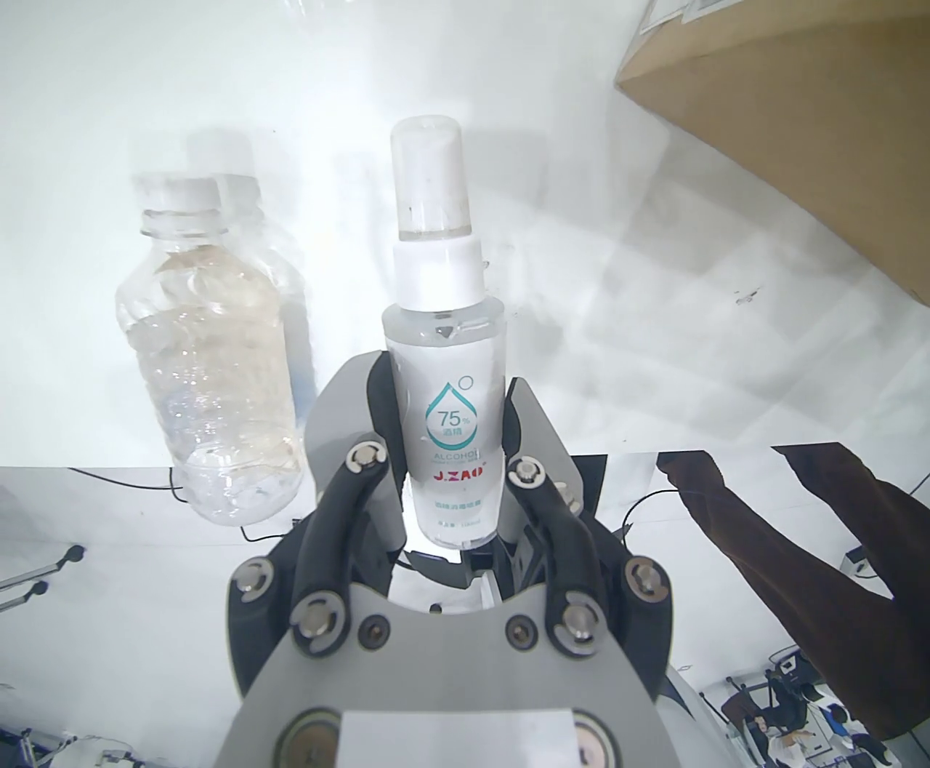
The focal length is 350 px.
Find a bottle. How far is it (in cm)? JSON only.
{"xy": [444, 329], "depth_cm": 10.3}
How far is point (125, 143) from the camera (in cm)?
14.3
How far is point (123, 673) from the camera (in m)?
1.62
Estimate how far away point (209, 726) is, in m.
2.04
